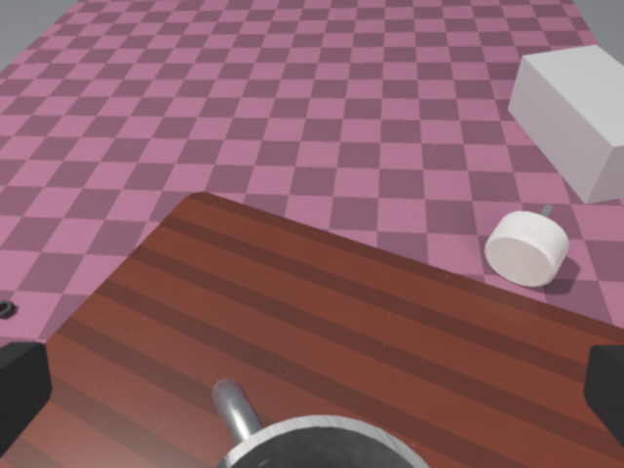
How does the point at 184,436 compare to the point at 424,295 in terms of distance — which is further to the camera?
the point at 424,295

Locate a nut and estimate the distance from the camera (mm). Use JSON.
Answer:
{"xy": [9, 309], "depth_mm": 272}

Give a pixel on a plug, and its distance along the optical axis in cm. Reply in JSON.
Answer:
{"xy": [527, 248], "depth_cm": 24.4}

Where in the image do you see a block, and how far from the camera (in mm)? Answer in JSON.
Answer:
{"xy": [575, 116], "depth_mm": 300}

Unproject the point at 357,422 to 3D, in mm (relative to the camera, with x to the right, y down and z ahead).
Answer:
(12, 51, 129)

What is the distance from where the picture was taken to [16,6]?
7.665ft

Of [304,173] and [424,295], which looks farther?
[304,173]

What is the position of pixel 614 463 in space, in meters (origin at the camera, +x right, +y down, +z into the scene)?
(0.127, 0.096, 0.200)

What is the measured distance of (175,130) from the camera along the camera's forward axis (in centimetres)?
39.2

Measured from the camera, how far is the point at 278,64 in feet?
1.491

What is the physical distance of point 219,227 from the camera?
1.012 feet

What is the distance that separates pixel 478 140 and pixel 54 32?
1.576 feet

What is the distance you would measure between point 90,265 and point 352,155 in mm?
194

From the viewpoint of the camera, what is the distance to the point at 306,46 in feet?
1.562

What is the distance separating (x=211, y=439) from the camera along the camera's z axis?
0.713ft

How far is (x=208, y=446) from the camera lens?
215 mm

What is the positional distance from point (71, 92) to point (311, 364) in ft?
1.191

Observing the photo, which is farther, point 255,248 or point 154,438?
point 255,248

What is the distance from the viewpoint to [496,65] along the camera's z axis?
1.402 ft

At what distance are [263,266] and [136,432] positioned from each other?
0.360 feet
